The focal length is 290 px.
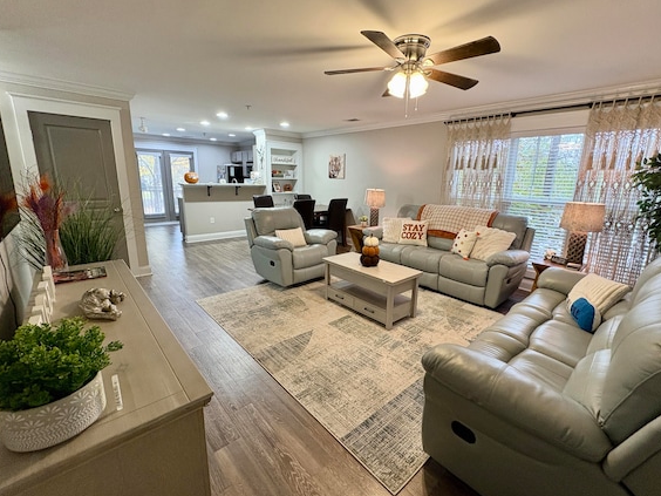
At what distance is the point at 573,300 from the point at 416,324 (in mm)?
1249

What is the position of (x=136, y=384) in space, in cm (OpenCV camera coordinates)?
(-60, 42, 97)

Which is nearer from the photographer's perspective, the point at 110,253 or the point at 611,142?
the point at 110,253

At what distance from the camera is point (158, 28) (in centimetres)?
205

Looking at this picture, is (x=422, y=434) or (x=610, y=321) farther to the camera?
(x=610, y=321)

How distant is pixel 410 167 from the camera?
4934 millimetres

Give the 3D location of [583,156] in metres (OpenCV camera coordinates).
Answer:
(2.82, -1.02, 3.09)

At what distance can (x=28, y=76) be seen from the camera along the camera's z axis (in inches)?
128

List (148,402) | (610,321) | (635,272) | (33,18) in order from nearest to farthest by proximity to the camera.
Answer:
(148,402) → (610,321) → (33,18) → (635,272)

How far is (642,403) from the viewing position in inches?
32.4

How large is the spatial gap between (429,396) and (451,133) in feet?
13.1

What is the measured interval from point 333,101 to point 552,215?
3.16 meters

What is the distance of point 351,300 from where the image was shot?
3.06 metres

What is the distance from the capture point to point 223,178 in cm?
902

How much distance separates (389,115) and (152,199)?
6990 millimetres

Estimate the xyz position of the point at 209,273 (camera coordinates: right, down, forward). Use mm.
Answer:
(-1712, 362, 4342)

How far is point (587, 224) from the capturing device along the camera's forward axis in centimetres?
268

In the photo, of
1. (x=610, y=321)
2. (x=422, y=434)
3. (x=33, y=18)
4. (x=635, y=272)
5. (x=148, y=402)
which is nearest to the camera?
(x=148, y=402)

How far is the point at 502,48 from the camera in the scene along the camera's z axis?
6.92ft

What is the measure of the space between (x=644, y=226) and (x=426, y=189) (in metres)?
2.65

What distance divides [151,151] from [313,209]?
212 inches

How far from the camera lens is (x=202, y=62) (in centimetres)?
265
